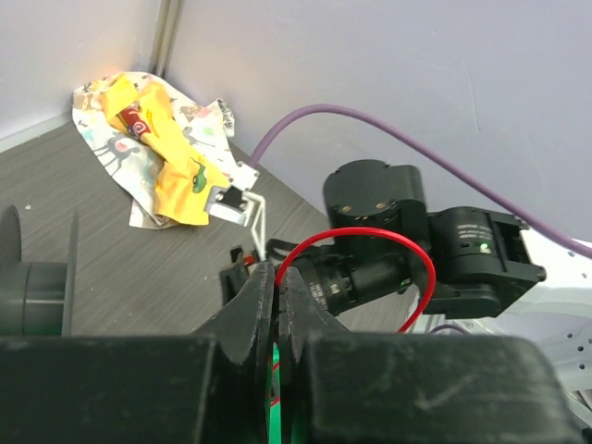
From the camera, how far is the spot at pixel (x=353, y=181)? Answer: 28.7 centimeters
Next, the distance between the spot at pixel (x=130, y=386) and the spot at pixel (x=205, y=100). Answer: 90.3 centimeters
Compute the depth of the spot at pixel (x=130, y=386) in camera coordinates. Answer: 3.1 centimeters
